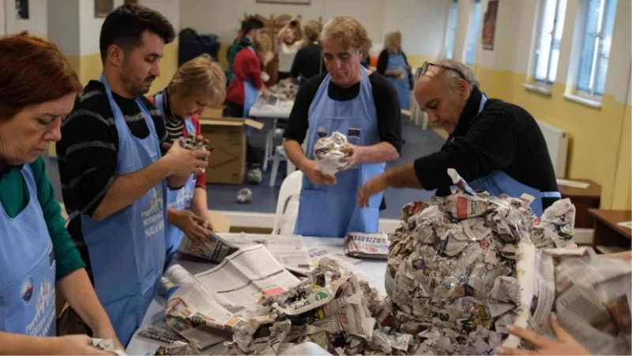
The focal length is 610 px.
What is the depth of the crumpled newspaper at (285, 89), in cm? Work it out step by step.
Opposite edges: (268, 89), (298, 89)
Real size ≈ 23.2 cm
Size in pixels = 298 - 268 = 30 px
Depth = focal length × real size / size in pixels = 610 × 23.2 / 30 = 471.7 cm
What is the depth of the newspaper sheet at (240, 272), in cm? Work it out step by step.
Opposite edges: (194, 276), (299, 282)
Real size ≈ 37.0 cm
Size in pixels = √((299 - 194)² + (282 - 276)²) = 105 px
Depth = focal length × real size / size in pixels = 610 × 37.0 / 105 = 215.0 cm
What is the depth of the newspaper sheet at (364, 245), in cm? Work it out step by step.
Opposite edges: (344, 245), (389, 245)
Real size ≈ 19.6 cm
Size in pixels = 389 - 344 = 45 px
Depth = focal length × real size / size in pixels = 610 × 19.6 / 45 = 265.7 cm
